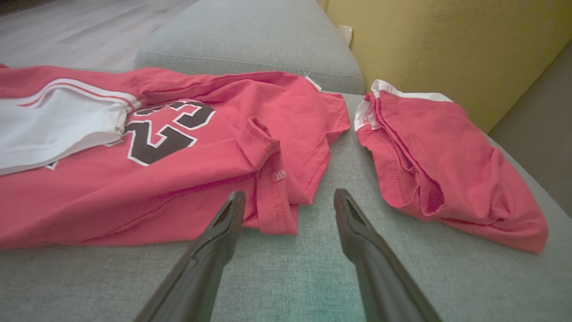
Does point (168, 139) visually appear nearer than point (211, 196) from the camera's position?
No

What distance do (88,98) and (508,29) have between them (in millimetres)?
624

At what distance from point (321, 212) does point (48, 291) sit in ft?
0.561

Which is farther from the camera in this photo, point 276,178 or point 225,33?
point 225,33

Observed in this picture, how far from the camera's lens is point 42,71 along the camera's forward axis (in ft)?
0.654

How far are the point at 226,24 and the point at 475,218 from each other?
0.647 meters

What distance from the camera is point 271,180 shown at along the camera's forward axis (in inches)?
5.77

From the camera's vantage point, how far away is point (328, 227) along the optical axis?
0.162 m

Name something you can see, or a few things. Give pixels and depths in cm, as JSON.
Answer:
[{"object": "folded red hem", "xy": [272, 197], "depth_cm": 14.3}, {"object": "yellow backrest", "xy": [447, 45], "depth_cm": 39.3}]

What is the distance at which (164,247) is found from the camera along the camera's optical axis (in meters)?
0.135

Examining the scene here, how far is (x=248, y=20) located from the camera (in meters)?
0.594

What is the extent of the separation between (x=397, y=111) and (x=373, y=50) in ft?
1.473

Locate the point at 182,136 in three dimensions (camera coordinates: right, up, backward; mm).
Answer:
(-85, 35, -180)

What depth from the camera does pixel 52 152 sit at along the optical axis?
0.155m

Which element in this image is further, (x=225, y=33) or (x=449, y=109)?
(x=225, y=33)

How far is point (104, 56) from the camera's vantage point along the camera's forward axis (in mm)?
1175

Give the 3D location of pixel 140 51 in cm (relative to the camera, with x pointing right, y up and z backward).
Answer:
(-32.1, 28.2, -47.5)

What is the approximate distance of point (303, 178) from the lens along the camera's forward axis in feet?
0.558
